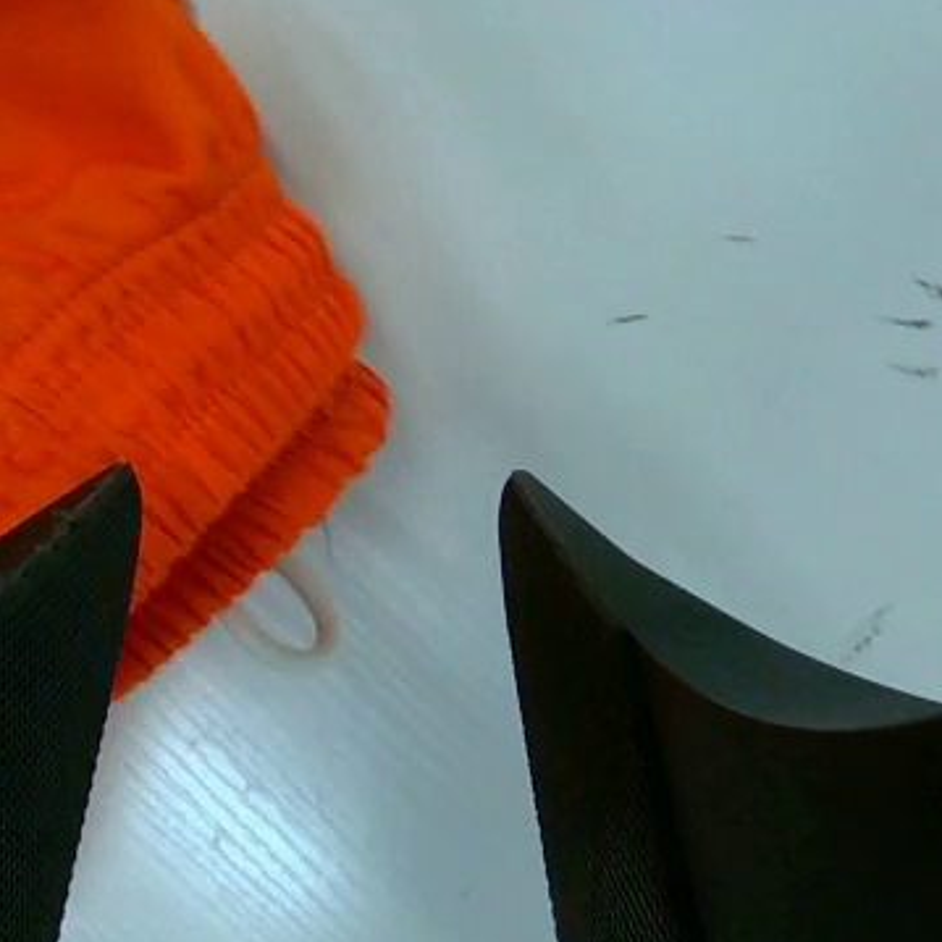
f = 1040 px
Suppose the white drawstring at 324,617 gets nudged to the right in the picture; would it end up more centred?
yes

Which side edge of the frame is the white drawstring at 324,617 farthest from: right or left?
right

